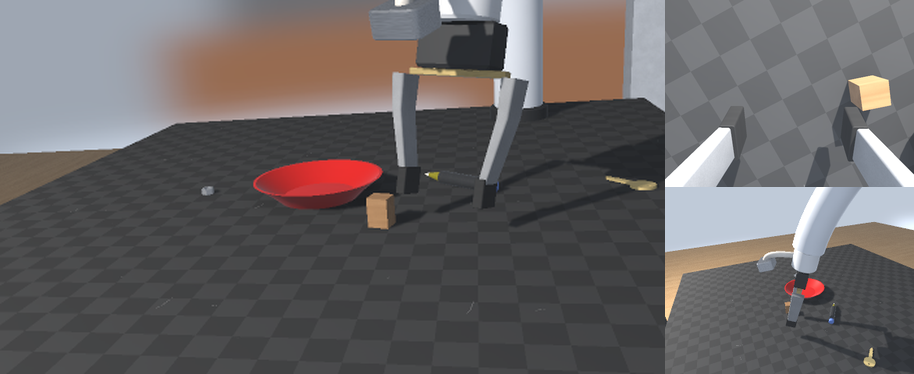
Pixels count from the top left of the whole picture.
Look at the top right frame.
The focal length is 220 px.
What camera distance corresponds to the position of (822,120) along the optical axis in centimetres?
18.4

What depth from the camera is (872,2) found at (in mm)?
166

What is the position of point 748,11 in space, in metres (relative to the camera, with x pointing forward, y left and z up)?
(0.166, 0.031, 0.062)

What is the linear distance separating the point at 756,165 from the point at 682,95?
0.279ft

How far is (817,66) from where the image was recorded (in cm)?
17.5

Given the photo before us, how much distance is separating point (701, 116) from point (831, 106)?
108 millimetres

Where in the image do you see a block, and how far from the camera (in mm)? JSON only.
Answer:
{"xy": [869, 92], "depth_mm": 151}

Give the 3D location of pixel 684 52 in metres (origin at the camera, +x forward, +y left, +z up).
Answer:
(0.172, 0.082, 0.031)

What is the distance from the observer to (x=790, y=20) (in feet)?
0.551

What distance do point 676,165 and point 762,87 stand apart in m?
0.102

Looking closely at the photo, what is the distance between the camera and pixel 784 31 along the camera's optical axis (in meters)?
0.169

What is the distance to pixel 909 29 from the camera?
0.559 ft

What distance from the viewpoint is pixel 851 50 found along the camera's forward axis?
17.3 cm

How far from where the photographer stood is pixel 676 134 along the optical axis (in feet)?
0.605

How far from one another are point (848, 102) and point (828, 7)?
77mm
